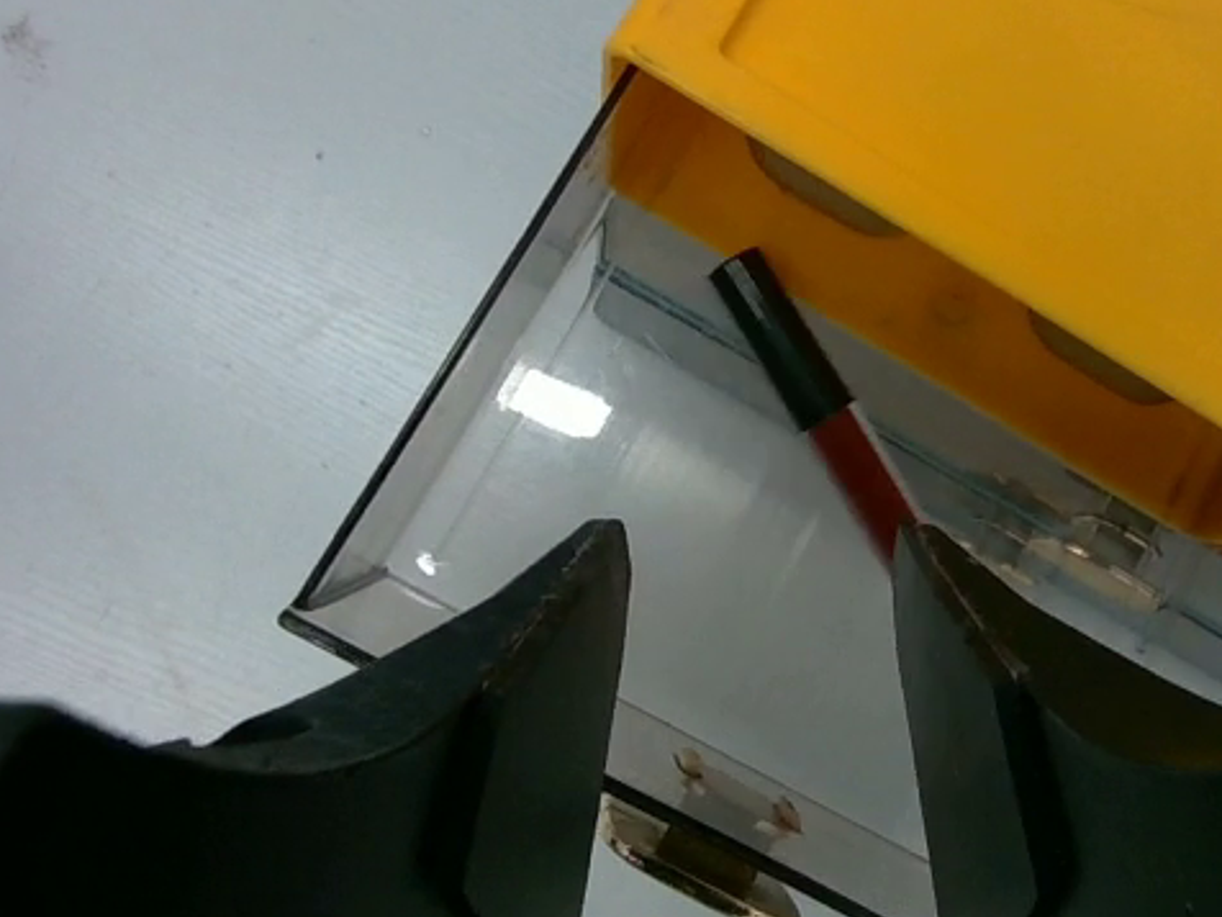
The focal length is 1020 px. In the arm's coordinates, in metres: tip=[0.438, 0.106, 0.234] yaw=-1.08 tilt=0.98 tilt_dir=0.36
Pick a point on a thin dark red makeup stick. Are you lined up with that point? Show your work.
Thin dark red makeup stick: at (740, 273)
Going straight down, the gripper lands at: (647, 525)
Error right in the image ~ 0.007 m
Error up in the image ~ 0.055 m
Image right, in the arm's axes = (cos(yaw), sin(yaw)) = (cos(-1.08), sin(-1.08)) = (0.471, -0.882)
Image up, in the arm's axes = (-sin(yaw), cos(yaw)) = (0.882, 0.471)
Move = error right * image right + error up * image up = 0.007 * (0.471, -0.882) + 0.055 * (0.882, 0.471) = (0.052, 0.020) m
Goal = tip + move = (0.438, 0.106) + (0.052, 0.020) = (0.490, 0.126) m
Length of the move = sqrt(0.052**2 + 0.020**2) = 0.056 m
Lined up (within 0.02 m)? 0.056 >= 0.02, so no
